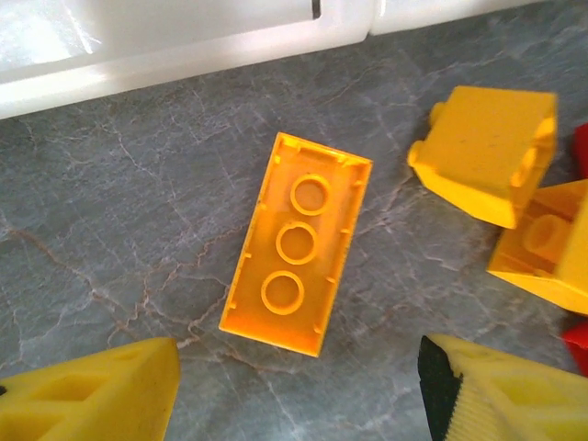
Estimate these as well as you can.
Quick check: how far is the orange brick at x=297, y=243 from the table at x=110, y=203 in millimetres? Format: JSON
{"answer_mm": 66}

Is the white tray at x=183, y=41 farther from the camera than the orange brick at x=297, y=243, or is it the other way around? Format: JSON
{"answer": "orange brick"}

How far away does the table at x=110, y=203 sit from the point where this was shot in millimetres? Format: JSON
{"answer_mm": 123}

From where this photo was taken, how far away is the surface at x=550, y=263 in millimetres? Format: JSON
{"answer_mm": 106}

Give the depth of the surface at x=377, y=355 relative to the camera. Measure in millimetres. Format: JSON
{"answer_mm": 125}

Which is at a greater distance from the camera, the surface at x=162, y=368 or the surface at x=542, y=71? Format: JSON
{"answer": "surface at x=542, y=71"}

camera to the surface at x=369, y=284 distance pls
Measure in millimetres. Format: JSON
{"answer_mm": 126}

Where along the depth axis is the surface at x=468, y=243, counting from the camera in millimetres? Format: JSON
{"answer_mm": 129}

